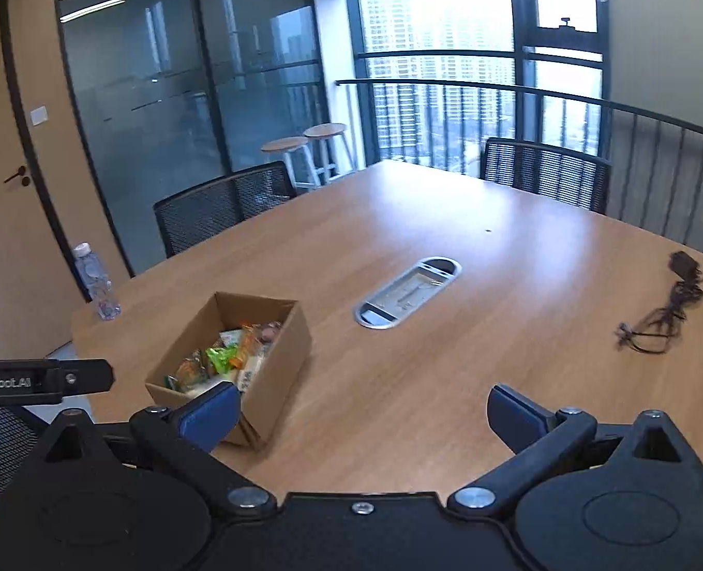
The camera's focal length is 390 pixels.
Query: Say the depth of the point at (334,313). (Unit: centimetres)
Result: It's 68.9 centimetres away.
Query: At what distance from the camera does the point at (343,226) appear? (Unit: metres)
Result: Roughly 0.973 metres.
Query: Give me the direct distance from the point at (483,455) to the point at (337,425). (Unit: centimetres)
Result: 19.3 centimetres
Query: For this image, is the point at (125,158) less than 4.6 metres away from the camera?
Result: yes
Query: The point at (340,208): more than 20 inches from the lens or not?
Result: yes
